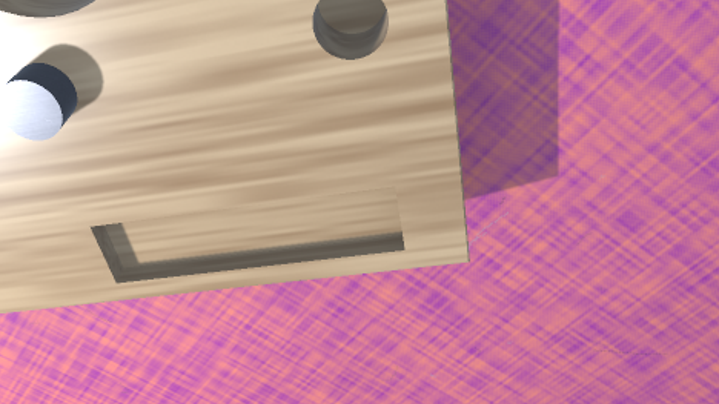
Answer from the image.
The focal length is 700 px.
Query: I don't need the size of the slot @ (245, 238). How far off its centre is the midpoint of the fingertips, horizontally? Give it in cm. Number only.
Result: 4.1
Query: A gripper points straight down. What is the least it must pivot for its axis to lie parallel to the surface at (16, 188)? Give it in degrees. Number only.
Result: 90
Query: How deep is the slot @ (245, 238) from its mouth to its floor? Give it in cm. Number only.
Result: 0.8
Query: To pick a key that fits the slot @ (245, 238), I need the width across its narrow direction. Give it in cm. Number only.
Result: 2.2
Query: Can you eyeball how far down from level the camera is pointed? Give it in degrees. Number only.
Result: 57
